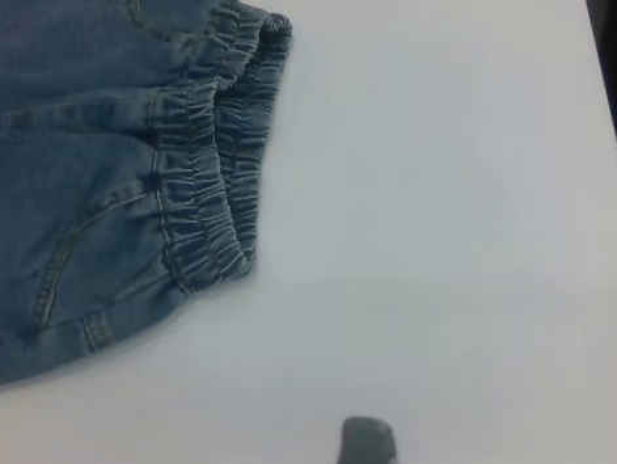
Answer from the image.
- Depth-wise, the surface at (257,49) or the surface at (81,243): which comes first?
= surface at (81,243)
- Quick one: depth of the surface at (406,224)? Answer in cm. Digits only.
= 48.1
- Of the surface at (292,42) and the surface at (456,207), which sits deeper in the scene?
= surface at (292,42)
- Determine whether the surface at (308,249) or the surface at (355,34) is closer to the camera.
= surface at (308,249)
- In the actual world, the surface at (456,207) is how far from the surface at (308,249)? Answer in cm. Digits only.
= 9.5
